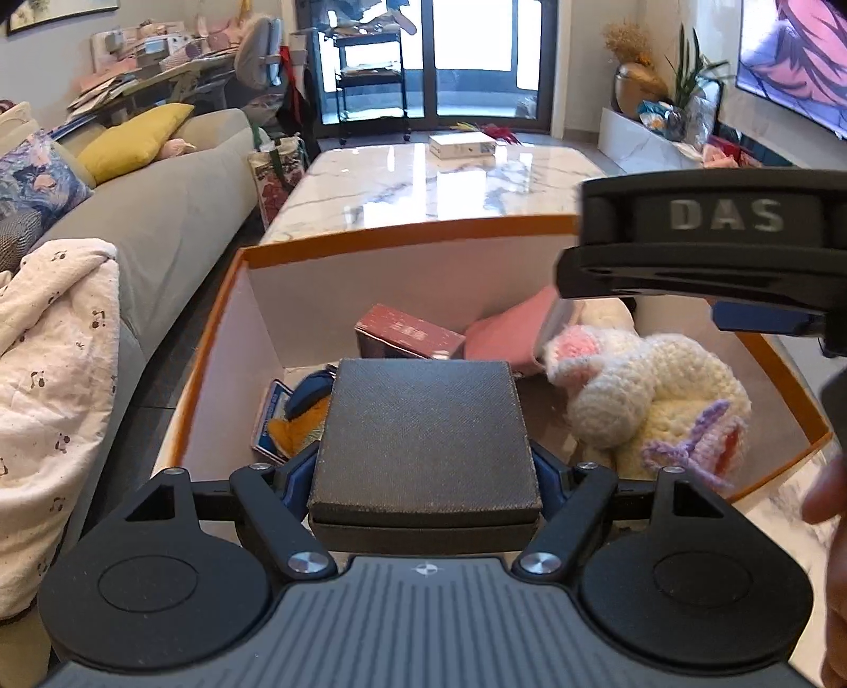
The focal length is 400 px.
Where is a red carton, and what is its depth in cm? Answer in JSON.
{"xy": [405, 334], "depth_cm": 19.9}
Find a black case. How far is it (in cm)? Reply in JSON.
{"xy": [424, 440], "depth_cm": 11.7}
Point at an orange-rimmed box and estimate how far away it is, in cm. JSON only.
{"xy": [403, 241], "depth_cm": 24.0}
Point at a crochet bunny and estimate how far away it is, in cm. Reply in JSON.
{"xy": [651, 403], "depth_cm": 12.8}
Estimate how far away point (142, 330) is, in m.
0.643
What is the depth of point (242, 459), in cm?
18.4
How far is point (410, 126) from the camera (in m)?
2.214
